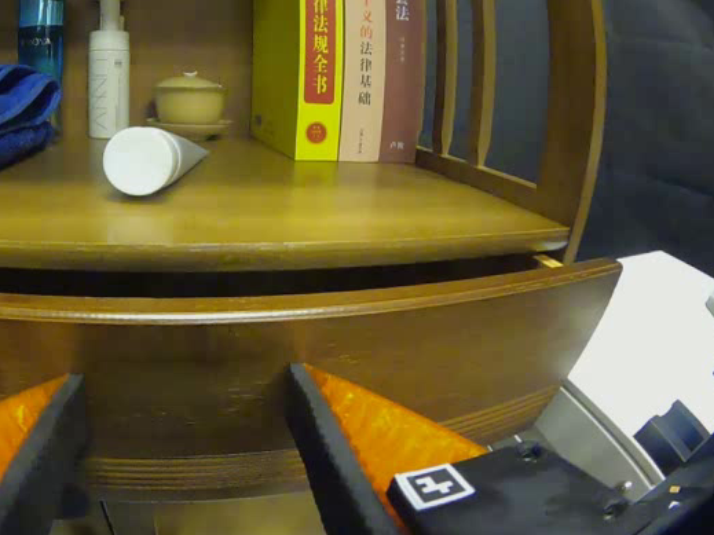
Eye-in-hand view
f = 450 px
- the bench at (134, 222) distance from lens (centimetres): 18
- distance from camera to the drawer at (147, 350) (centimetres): 12
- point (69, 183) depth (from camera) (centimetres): 22
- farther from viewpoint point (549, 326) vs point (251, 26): point (251, 26)
